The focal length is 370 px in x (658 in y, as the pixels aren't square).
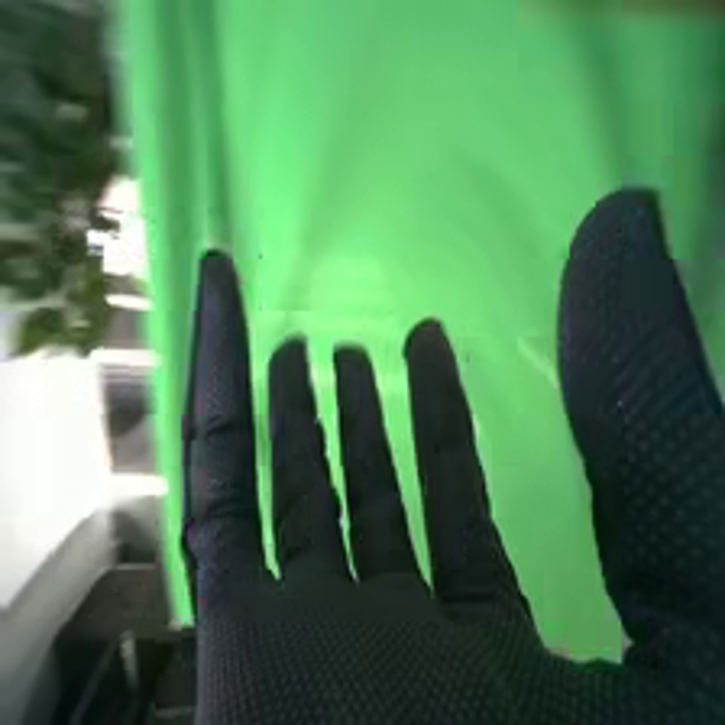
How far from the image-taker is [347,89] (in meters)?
1.094

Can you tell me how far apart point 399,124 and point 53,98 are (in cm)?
220.4

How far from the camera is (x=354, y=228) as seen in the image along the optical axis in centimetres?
114.7

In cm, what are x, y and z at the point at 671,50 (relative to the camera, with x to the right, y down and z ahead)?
(87.5, -49.9, 103.9)

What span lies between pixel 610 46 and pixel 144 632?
2.898m

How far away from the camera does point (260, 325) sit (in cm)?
117.4

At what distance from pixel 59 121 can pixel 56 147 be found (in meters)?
0.086

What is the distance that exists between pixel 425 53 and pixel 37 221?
94.78 inches

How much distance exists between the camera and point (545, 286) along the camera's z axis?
1137 mm

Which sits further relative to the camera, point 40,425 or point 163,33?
point 40,425

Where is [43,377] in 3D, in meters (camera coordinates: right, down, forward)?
(-2.209, 0.066, 2.482)

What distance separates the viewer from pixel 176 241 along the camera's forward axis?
1140 millimetres

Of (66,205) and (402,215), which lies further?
(66,205)

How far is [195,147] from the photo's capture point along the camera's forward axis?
111.0cm

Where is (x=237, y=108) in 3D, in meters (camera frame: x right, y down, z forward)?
(-0.387, -0.428, 1.100)

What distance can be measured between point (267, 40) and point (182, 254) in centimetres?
45.3

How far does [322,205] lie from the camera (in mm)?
1137

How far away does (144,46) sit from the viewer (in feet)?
3.457

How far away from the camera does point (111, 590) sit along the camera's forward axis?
8.846ft

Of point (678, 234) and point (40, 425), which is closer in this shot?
point (678, 234)

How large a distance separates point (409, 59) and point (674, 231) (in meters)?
0.842
